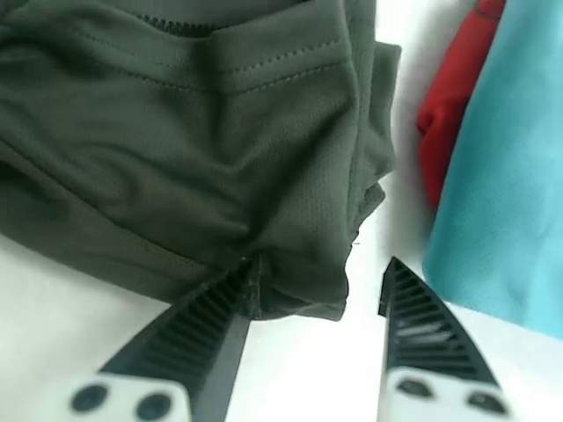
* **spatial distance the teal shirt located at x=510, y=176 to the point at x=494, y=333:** 70 millimetres
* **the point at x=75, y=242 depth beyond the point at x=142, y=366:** 43 millimetres
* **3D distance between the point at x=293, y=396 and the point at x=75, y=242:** 89 millimetres
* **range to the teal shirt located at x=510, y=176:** 125 millimetres
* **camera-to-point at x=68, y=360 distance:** 126 millimetres
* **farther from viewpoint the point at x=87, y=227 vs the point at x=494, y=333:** the point at x=494, y=333
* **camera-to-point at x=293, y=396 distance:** 139 millimetres
